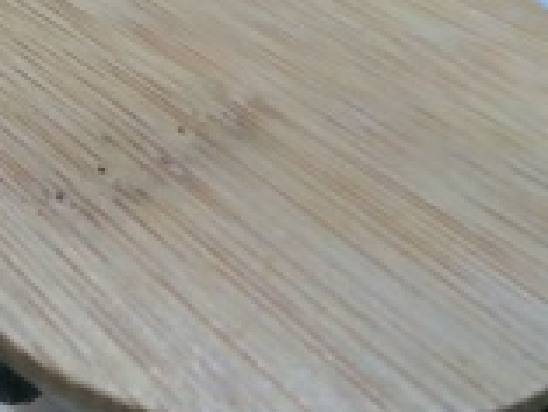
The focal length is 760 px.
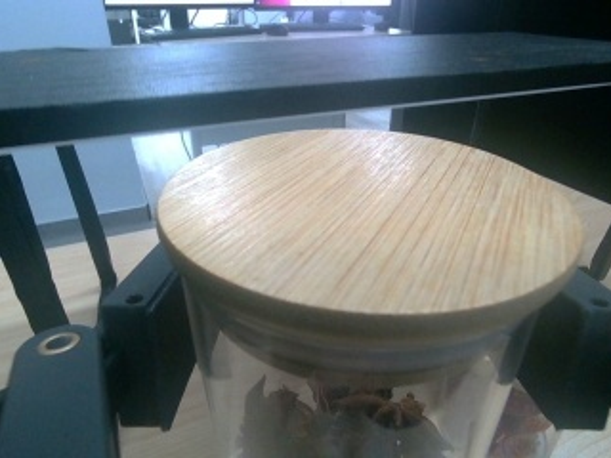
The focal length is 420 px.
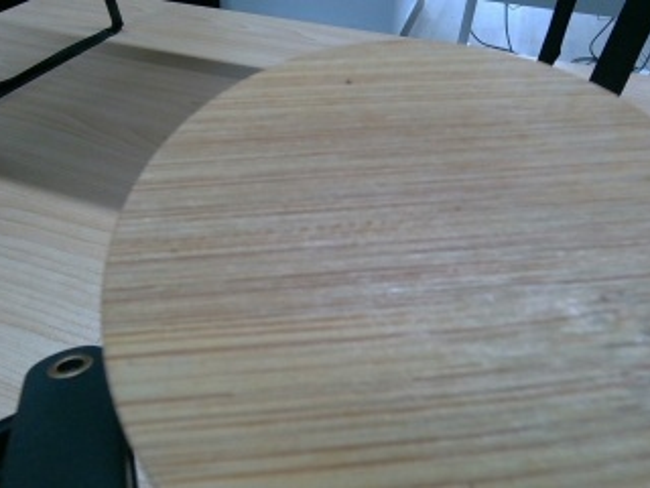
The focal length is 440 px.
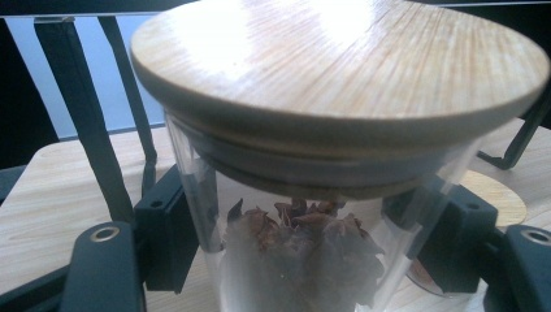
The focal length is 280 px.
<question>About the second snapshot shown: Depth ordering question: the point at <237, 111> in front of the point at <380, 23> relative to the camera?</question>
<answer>yes</answer>
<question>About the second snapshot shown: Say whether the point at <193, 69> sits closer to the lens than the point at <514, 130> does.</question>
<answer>yes</answer>
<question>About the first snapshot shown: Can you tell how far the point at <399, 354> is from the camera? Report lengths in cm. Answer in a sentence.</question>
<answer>The range from the camera to the point at <399, 354> is 5.3 cm.</answer>
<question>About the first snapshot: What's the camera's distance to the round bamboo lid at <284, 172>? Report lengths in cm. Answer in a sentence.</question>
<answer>The range from the camera to the round bamboo lid at <284, 172> is 6.3 cm.</answer>
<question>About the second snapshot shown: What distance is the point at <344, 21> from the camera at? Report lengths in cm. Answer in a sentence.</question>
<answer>The range from the camera to the point at <344, 21> is 188.5 cm.</answer>
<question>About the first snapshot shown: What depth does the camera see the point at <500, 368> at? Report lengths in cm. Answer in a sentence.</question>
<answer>The camera is separated from the point at <500, 368> by 5.4 cm.</answer>
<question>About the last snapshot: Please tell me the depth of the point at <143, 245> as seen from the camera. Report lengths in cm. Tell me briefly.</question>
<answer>The camera depth at the point at <143, 245> is 6.9 cm.</answer>
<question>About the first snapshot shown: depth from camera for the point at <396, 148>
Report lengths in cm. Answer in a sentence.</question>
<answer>From the lens, the point at <396, 148> is about 6.7 cm away.</answer>
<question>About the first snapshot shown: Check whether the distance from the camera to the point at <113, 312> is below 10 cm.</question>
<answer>yes</answer>
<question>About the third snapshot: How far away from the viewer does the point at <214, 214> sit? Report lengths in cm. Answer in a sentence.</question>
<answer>The z-distance from the camera to the point at <214, 214> is 6.4 cm.</answer>
